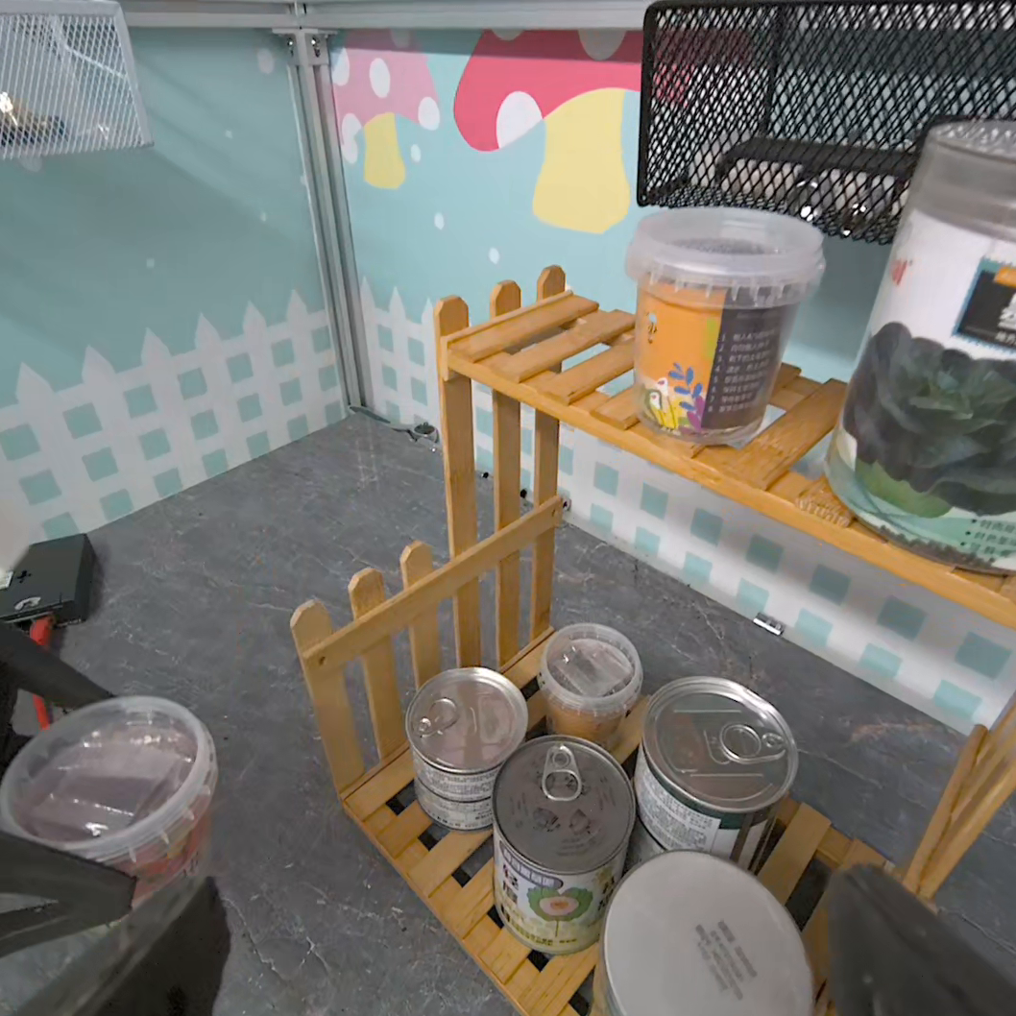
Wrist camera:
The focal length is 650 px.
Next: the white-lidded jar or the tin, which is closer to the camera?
The white-lidded jar
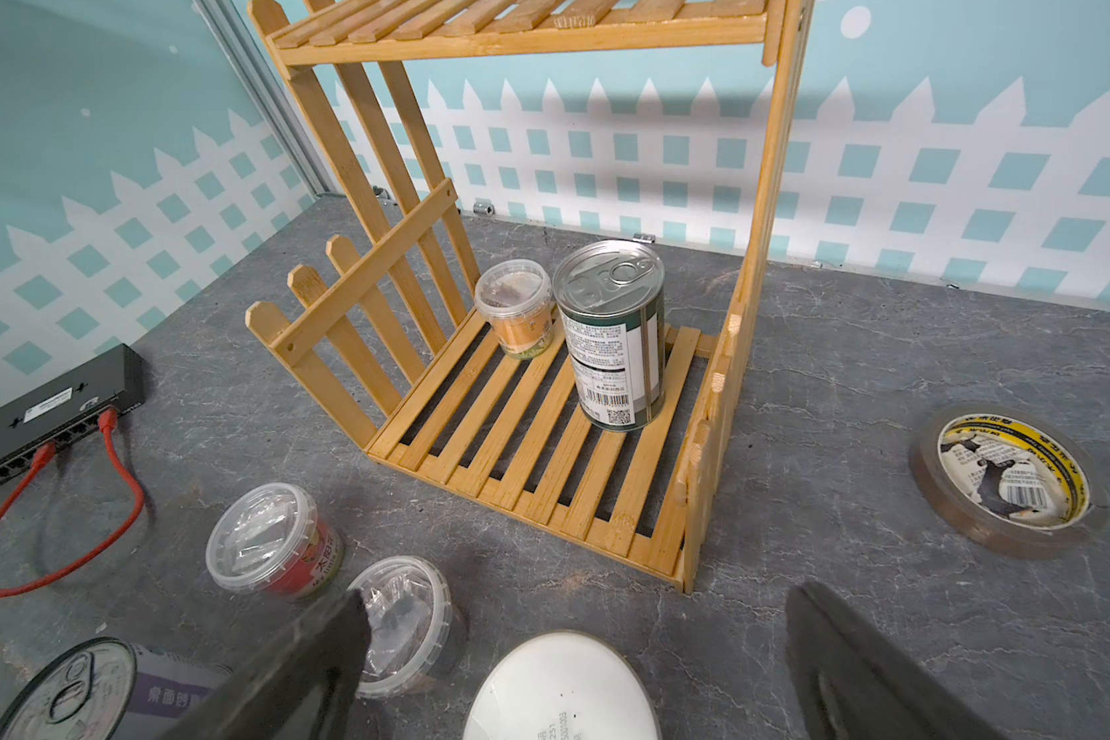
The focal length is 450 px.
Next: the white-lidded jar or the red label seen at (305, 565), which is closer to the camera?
The white-lidded jar
